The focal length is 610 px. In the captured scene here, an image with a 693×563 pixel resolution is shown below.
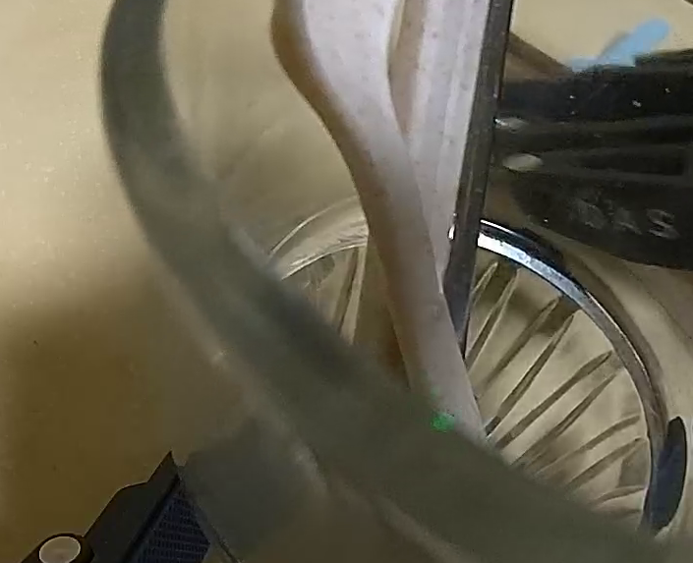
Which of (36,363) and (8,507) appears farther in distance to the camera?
(36,363)

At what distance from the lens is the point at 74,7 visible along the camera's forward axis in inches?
8.60

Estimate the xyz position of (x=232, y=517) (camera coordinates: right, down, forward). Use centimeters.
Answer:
(-2.5, 4.9, 11.9)

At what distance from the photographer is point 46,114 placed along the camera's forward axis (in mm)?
179

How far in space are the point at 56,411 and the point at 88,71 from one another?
0.128 m

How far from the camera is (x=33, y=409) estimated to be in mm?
125

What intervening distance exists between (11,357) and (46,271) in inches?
1.02

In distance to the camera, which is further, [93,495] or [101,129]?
[101,129]

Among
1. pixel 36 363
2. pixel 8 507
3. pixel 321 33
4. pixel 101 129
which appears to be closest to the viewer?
pixel 321 33

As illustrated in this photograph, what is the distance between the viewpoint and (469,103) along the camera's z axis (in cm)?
6.9

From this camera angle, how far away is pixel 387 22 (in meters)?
0.057

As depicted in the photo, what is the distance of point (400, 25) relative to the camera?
0.059 m

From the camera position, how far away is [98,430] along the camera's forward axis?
12.5 centimetres

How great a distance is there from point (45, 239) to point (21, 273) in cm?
1.3

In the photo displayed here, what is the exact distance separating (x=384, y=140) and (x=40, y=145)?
0.150 metres

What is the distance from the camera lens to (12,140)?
0.554ft

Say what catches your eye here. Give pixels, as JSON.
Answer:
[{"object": "clear glass cup", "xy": [286, 348]}, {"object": "metal utensil", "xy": [492, 73]}]

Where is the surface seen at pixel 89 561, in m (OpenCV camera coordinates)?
(-0.040, 0.041, 0.078)
